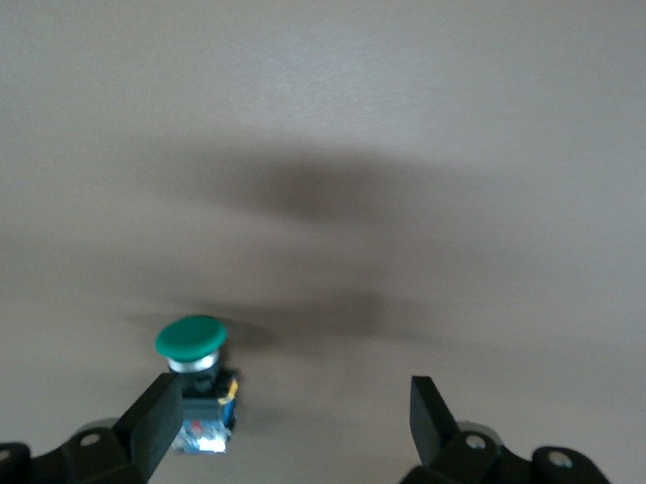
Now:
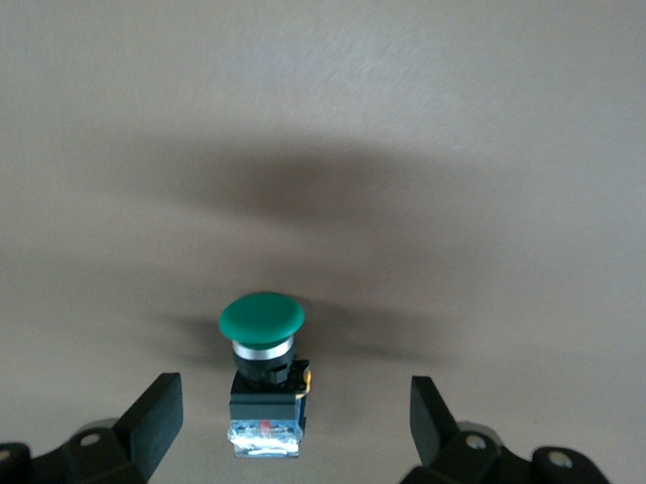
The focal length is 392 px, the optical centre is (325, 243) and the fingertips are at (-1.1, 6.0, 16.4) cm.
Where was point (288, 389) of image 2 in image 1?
[212, 395]
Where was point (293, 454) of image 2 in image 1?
[221, 451]
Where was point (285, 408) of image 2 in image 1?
[211, 411]
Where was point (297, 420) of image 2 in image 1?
[223, 422]
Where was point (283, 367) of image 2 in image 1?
[207, 378]
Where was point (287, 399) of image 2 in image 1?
[212, 404]
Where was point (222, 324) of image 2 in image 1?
[157, 343]
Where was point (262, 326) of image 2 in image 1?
[188, 344]
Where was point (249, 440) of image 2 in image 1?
[184, 438]
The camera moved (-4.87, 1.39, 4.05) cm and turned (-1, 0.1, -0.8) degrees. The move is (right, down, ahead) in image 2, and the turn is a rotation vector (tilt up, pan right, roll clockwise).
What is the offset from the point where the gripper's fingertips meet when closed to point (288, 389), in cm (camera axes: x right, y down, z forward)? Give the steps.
In image 1: (212, 395)
Lens distortion: small
Corrected for the turn = (212, 395) rotated by (1, -0.1, 0.8) degrees = (210, 386)
Disparity in x = 210 - 288 = -78 px
Pixels from centre = 210 - 325 = -115 px
Depth = (focal length × move right - pixels from centre × move ahead) / disparity = (392 × (-4.87) - (-115) × 4.05) / (-78) = (-1909.04 - (-465.75)) / (-78) = -1443.29 / (-78) = 18.5 cm
Right of the camera = (x - centre x) × depth / focal length = (288 - 325) × 18.5 / 392 = -1.7 cm
Down from the camera = (y - centre y) × depth / focal length = (389 - 243) × 18.5 / 392 = 6.9 cm
From the fingertips = (right, down, depth) - fingertips = (-1.7, 6.9, 18.5) - (-1.1, 6.0, 16.4) = (-0.6, 0.9, 2.1) cm
If I closed now, would that point be between the fingertips? no
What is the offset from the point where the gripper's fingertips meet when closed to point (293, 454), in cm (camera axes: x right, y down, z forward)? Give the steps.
In image 1: (221, 451)
Lens distortion: small
Corrected for the turn = (221, 451) rotated by (1, -0.1, 0.8) degrees = (218, 441)
Disparity in x = 218 - 293 = -75 px
Pixels from centre = 218 - 325 = -107 px
Depth = (focal length × move right - pixels from centre × move ahead) / disparity = (392 × (-4.87) - (-107) × 4.05) / (-75) = (-1909.04 - (-433.35)) / (-75) = -1475.69 / (-75) = 19.7 cm
Right of the camera = (x - centre x) × depth / focal length = (293 - 325) × 19.7 / 392 = -1.6 cm
Down from the camera = (y - centre y) × depth / focal length = (454 - 243) × 19.7 / 392 = 10.6 cm
From the fingertips = (right, down, depth) - fingertips = (-1.6, 10.6, 19.7) - (-1.1, 6.0, 16.4) = (-0.5, 4.6, 3.3) cm
If I closed now, would that point be between the fingertips? no
